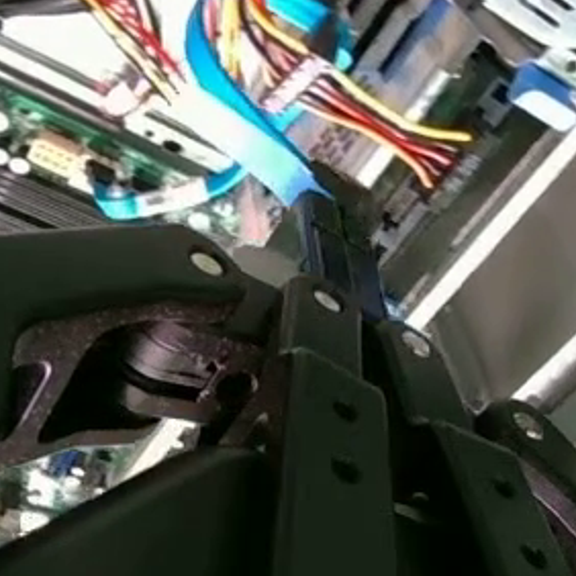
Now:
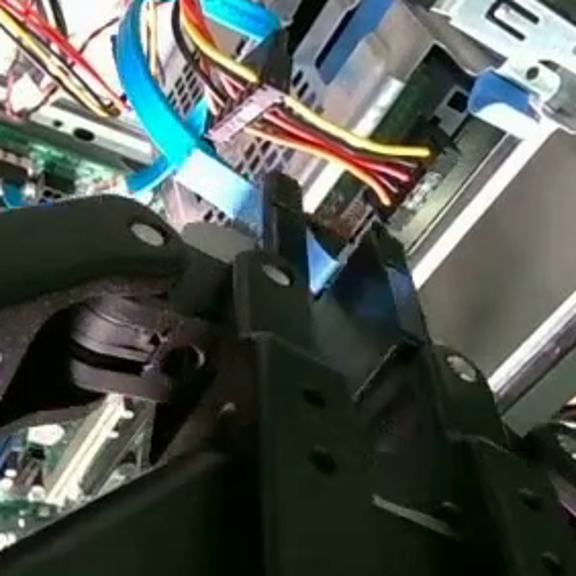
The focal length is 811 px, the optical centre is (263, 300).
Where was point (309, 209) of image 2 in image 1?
[361, 192]
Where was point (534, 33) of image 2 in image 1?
[567, 20]
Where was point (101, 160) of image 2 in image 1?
[185, 170]
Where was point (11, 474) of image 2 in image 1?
[78, 473]
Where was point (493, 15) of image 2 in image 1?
[526, 0]
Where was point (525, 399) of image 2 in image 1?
[568, 404]
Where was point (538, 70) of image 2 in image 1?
out of view
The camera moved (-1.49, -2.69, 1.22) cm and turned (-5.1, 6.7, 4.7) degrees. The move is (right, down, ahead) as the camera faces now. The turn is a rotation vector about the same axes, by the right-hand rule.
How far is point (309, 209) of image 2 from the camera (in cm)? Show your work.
In image 1: (361, 192)
Lens distortion: small
Corrected for the turn = (361, 192) rotated by (5.1, -6.7, -4.7) degrees = (254, 115)
Shift in y = 115 - 209 = -94 px
Pixels from centre = 115 - 300 = -185 px
Depth = (focal length · move down - pixels from centre · move ahead) / shift = (811 · (-2.69) - (-185) · 1.22) / (-94) = (-2181.59 - (-225.7)) / (-94) = -1955.89 / (-94) = 20.8 cm
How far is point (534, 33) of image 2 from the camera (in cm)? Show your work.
In image 1: (567, 20)
Lens distortion: small
Corrected for the turn = (567, 20) rotated by (5.1, -6.7, -4.7) degrees = (445, -73)
Shift in y = -73 - 33 = -106 px
Pixels from centre = -73 - 300 = -373 px
Depth = (focal length · move down - pixels from centre · move ahead) / shift = (811 · (-2.69) - (-373) · 1.22) / (-106) = (-2181.59 - (-455.06)) / (-106) = -1726.53 / (-106) = 16.3 cm
